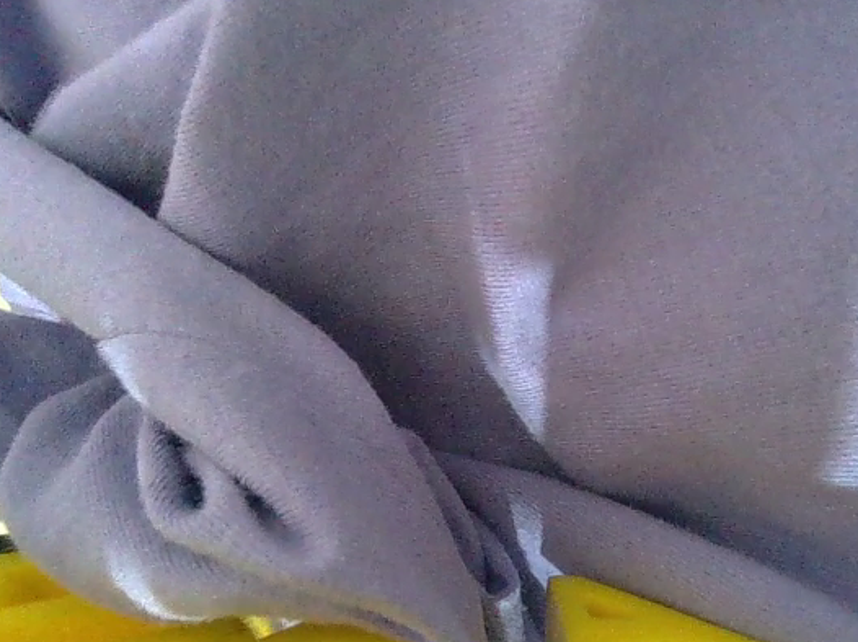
* **the fabric @ (441, 292) left/right from fingers (millimetres; use signs: + is left):** 7
* **the fabric @ (441, 292) forward distance from tips along the gripper's pointing direction (millimetres):** 12
* **the fabric @ (441, 292) up/down from approach axis (gripper frame) (millimetres; positive means down):** -44
